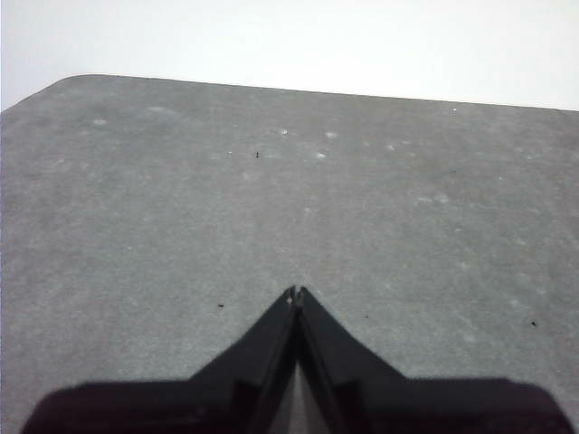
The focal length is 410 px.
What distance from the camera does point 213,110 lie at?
594 mm

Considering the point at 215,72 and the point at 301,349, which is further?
the point at 215,72

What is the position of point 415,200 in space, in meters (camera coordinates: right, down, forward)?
(0.122, -0.018, 0.420)

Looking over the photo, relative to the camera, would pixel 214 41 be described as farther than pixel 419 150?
Yes

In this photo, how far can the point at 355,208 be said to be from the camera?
398 mm

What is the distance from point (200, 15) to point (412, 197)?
1.470 feet

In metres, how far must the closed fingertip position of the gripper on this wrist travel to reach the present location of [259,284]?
0.17

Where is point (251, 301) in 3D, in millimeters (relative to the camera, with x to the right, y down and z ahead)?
(-31, 59, 286)

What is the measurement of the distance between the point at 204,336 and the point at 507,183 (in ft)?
1.24

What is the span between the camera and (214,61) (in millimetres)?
673

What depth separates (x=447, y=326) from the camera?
279 mm

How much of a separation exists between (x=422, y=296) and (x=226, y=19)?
534mm

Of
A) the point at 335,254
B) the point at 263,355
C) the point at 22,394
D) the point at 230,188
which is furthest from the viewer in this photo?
the point at 230,188

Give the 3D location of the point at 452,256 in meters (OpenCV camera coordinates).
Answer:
(0.131, 0.033, 0.346)

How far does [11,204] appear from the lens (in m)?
0.36

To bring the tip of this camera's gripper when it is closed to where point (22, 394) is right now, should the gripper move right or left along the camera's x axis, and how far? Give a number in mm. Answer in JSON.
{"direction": "left", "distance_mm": 146}

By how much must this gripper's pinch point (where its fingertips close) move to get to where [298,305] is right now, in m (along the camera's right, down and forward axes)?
(0.001, -0.002, -0.016)

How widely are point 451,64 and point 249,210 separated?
481 mm

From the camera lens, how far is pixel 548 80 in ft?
2.24

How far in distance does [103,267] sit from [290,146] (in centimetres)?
27.7

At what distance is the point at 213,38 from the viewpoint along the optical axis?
25.75 inches

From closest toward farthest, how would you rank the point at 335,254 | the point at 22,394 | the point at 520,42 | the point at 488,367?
1. the point at 22,394
2. the point at 488,367
3. the point at 335,254
4. the point at 520,42

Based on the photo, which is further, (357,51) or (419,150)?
(357,51)

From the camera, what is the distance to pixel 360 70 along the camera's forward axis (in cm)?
68.0

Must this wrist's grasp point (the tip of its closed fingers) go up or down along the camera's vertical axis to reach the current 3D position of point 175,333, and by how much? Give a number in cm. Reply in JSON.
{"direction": "down", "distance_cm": 4.6}

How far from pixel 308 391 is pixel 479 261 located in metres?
0.28

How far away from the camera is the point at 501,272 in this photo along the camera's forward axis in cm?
33.1
